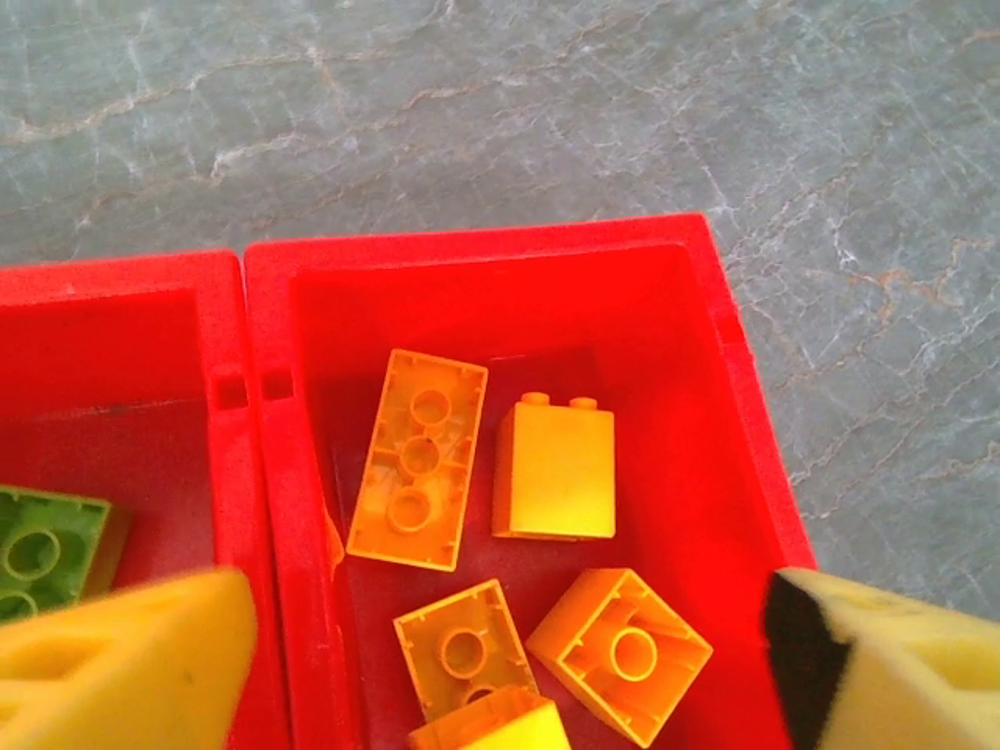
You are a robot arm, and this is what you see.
Prompt: A person facing the same way as the camera: which side of the green brick @ column 60, row 539 is the orange-yellow lego @ column 417, row 467 on for them, right or left?
[A] left [B] right
Response: [B] right

Prompt: If a finger tracing straight across the picture must touch the green brick @ column 60, row 539 before the orange-yellow lego @ column 417, row 467, does it start from the right or left?
[A] right [B] left
Response: [B] left

